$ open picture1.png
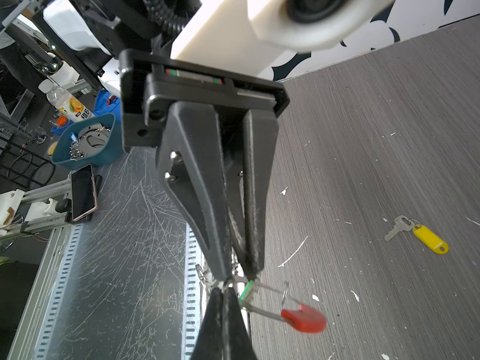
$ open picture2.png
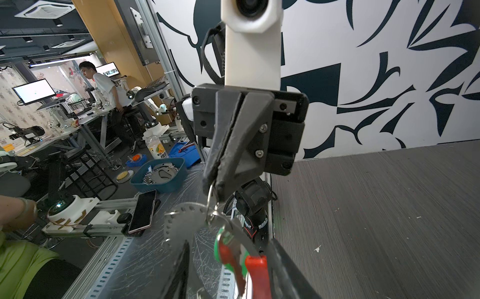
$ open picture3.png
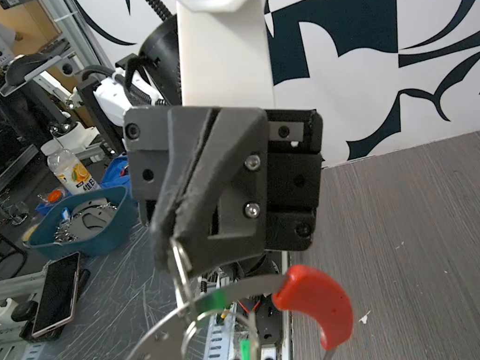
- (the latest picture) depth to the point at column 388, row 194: 546 mm
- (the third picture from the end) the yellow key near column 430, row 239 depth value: 349 mm
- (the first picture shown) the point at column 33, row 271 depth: 576 mm
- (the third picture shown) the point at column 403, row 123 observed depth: 662 mm
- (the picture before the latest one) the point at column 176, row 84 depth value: 623 mm
